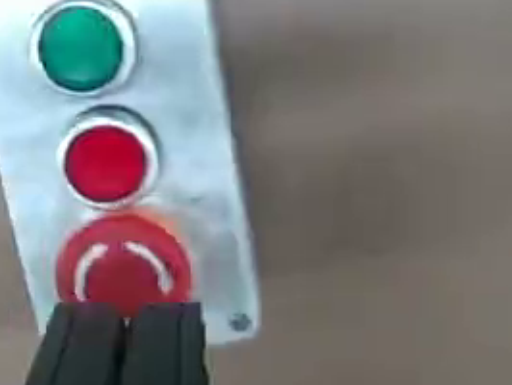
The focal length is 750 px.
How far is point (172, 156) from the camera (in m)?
0.219
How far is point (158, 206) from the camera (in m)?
0.222
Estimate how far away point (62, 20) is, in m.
0.203
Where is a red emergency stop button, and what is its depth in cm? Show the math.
Location: (124, 264)
Edge pixels: (56, 284), (181, 248)
Size in pixels = √((181 - 56)² + (284 - 248)²) = 130 px
True size ≈ 3.7 cm
Distance from the camera = focal length · true size / size in pixels = 750 · 3.7 / 130 = 21.3 cm
